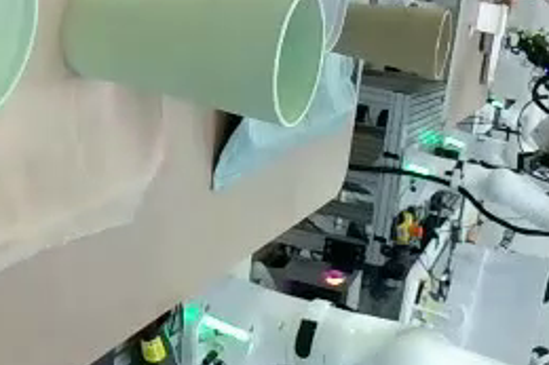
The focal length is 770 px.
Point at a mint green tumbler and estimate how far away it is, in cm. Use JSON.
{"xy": [235, 49], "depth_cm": 44.2}
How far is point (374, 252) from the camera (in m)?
2.739
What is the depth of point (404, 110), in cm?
254.5
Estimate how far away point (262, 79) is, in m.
0.437
